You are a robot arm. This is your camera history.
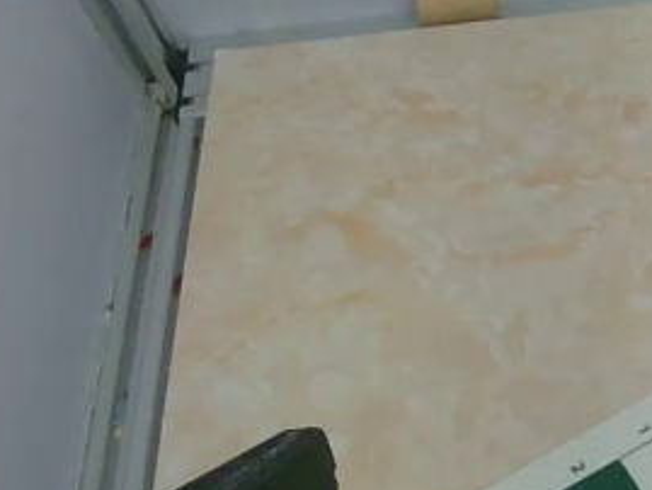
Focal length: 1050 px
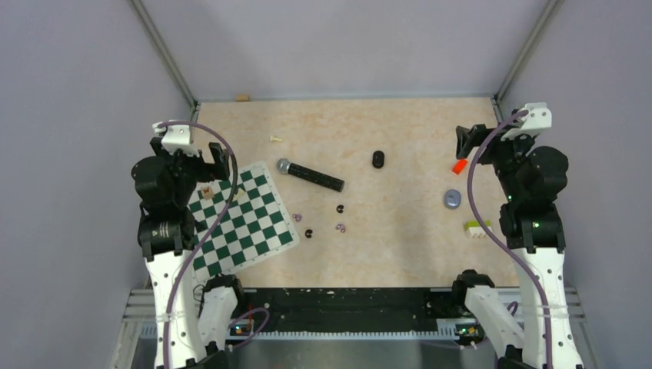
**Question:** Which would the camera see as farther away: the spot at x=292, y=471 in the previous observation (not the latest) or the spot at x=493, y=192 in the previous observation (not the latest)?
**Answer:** the spot at x=493, y=192 in the previous observation (not the latest)

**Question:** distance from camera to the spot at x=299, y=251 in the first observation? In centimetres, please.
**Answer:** approximately 61.2 centimetres

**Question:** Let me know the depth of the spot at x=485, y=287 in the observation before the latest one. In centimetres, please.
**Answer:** approximately 56.2 centimetres

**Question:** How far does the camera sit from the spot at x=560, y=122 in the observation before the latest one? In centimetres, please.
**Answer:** approximately 61.6 centimetres

